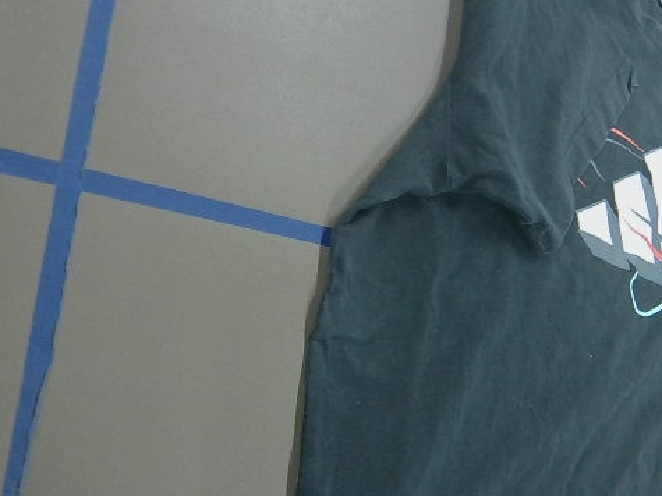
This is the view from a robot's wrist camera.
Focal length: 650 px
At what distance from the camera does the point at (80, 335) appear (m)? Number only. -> 0.260
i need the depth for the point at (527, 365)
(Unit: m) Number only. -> 0.394
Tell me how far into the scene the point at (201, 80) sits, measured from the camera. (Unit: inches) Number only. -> 11.9
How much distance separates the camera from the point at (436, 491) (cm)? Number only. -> 34.4
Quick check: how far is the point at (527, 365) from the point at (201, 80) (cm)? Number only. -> 25.1
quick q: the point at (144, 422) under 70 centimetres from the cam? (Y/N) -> Y.
